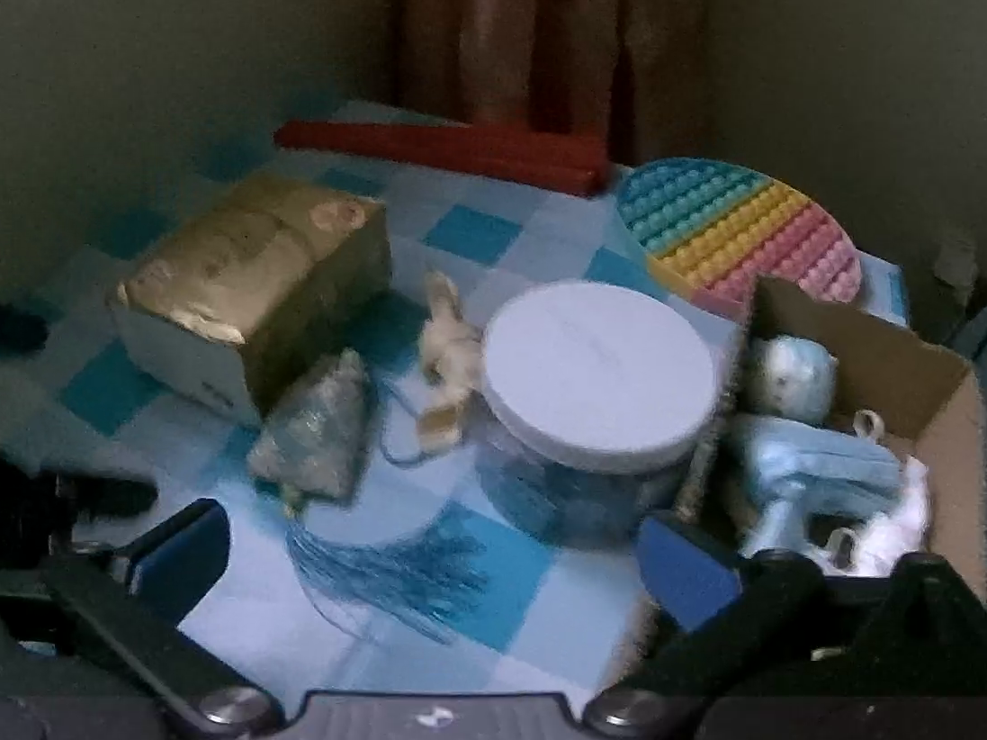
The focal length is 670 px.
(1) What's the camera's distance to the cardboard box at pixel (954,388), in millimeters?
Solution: about 273 millimeters
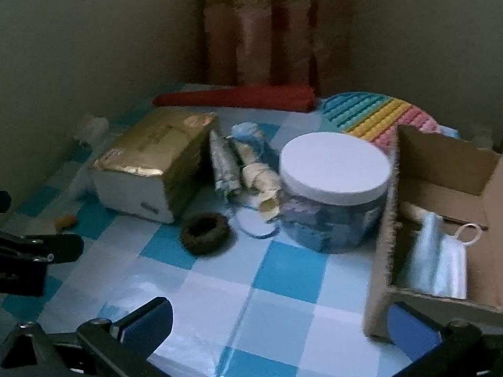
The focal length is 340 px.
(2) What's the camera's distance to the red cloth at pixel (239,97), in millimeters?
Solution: about 511 millimeters
